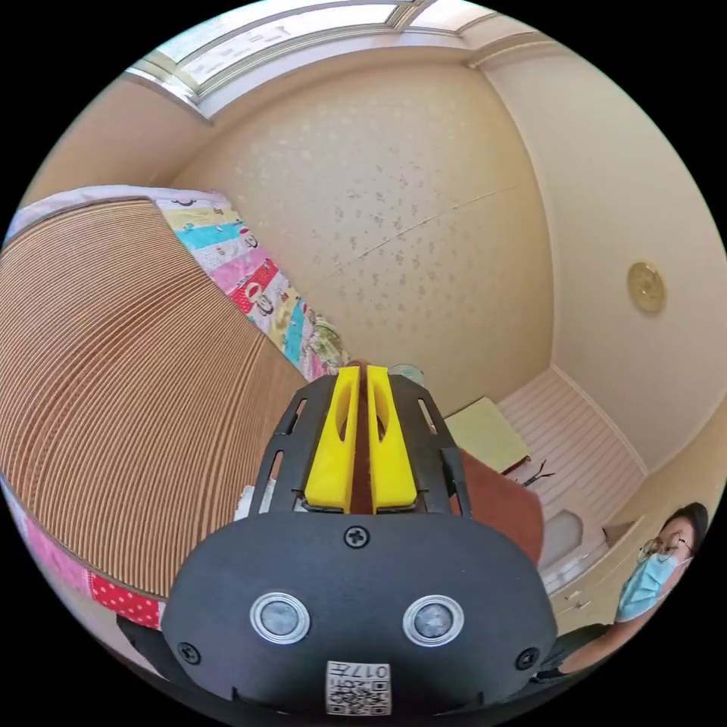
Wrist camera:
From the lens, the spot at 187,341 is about 0.42 m away.
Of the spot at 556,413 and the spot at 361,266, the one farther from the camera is the spot at 556,413.
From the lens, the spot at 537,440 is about 2.05 m away.
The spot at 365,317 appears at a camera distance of 1.64 m.
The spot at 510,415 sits 2.45 m from the camera.
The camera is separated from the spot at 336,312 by 1.56 m.
